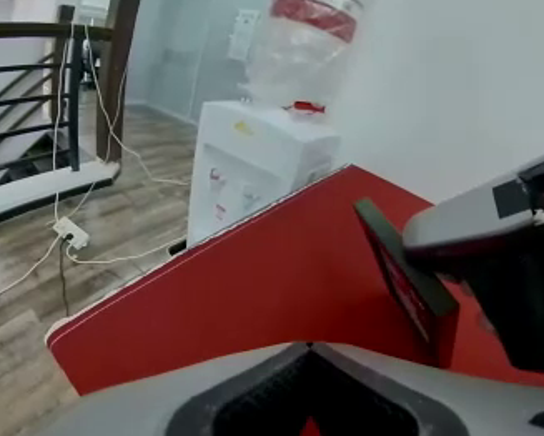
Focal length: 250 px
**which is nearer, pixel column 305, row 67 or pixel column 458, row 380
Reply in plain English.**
pixel column 458, row 380

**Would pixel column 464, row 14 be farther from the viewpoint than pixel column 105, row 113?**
No

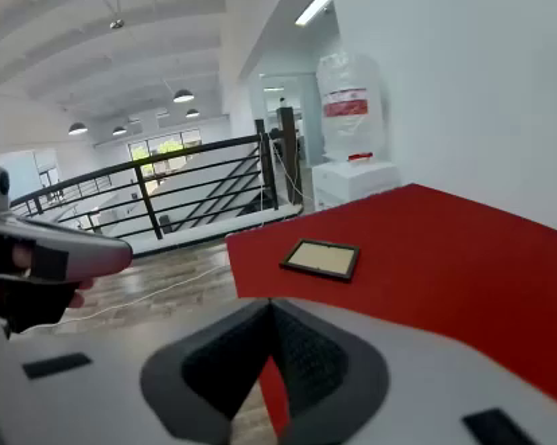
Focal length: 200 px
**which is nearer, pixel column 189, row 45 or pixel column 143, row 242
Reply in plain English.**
pixel column 143, row 242

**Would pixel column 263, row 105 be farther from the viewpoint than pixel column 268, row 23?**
Yes

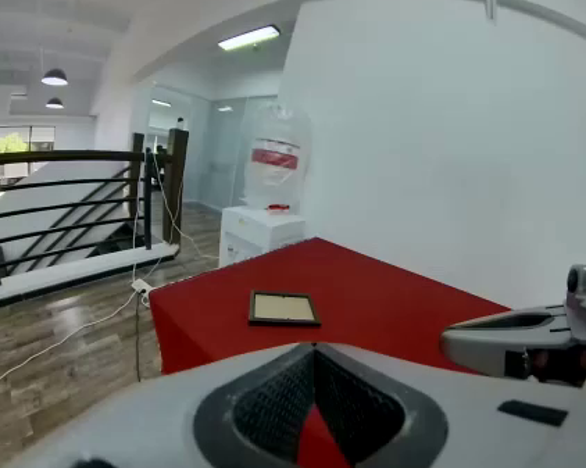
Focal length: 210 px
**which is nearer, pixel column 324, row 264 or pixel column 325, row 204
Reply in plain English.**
pixel column 324, row 264

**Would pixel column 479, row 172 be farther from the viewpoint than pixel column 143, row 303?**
No

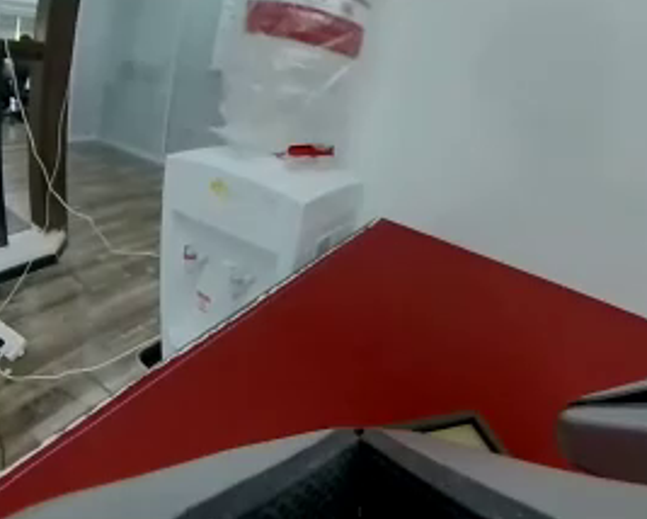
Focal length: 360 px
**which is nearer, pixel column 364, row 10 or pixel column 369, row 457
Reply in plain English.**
pixel column 369, row 457

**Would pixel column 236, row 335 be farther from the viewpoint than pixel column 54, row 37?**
No

